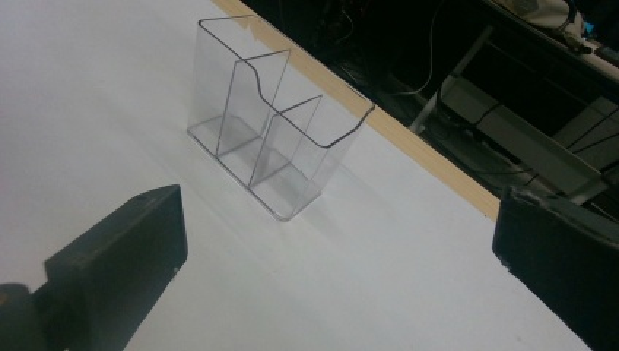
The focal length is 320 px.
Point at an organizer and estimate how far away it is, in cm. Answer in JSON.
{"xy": [276, 129], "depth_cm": 21.3}
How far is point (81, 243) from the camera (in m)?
0.06
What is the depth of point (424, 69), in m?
1.63
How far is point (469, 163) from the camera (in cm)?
175.1
